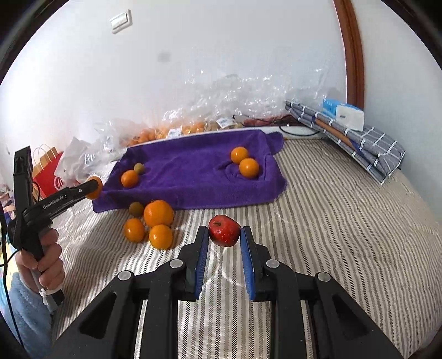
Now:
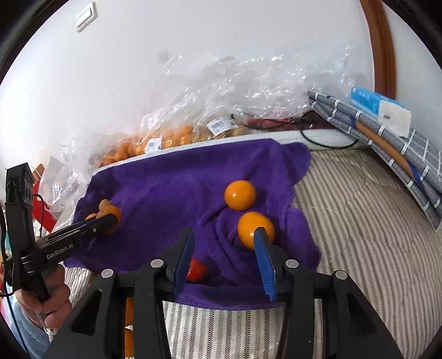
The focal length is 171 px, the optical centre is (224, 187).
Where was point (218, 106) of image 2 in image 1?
[225, 108]
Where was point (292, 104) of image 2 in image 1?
[275, 109]
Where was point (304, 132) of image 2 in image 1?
[281, 127]
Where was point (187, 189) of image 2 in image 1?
[204, 157]
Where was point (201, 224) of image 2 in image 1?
[215, 169]
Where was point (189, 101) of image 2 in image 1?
[203, 104]
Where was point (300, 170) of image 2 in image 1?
[277, 148]
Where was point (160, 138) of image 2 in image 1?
[180, 128]
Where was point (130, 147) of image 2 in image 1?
[152, 135]
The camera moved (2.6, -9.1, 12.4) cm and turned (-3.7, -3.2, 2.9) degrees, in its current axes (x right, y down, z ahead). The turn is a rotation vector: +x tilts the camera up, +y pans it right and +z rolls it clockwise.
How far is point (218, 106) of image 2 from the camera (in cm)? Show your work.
Match in image 1: (225, 108)
Lens distortion: too large to triangulate
Depth ≈ 31.7 cm
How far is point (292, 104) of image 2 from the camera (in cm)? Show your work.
Match in image 1: (275, 109)
Lens distortion: too large to triangulate
Depth ≈ 24.7 cm
